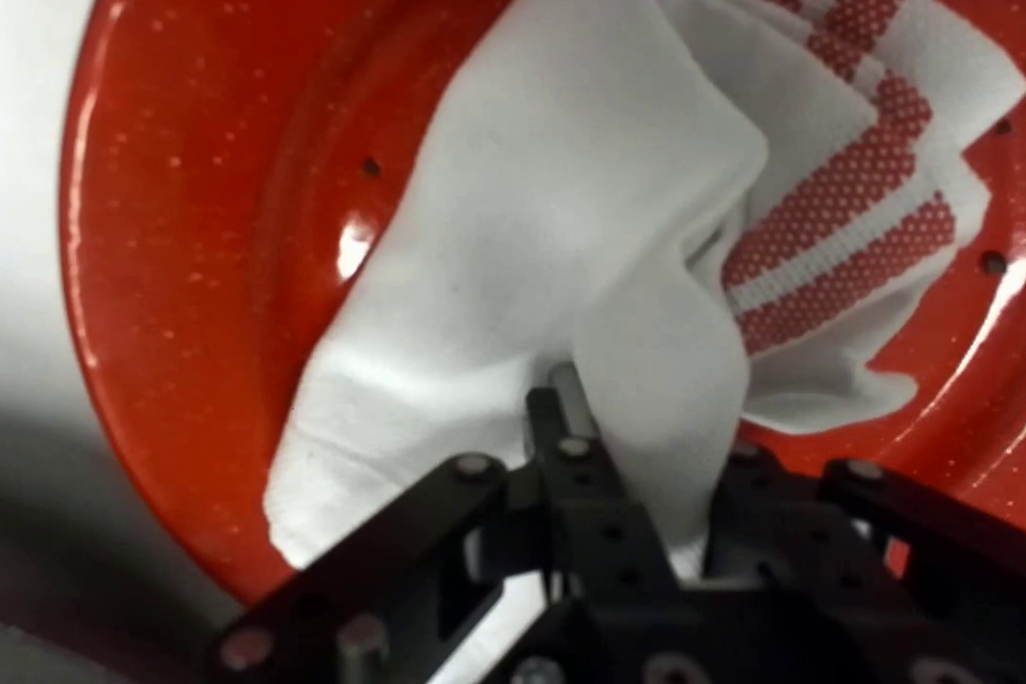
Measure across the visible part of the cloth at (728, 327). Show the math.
Actual size ~ 13.1 cm
Endpoints: (404, 198), (907, 399)
Apparent size = sqrt((907 - 404)**2 + (399 - 198)**2) = 542 px
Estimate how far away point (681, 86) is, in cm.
13.5
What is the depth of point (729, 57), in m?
0.140
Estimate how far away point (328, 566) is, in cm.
9.4
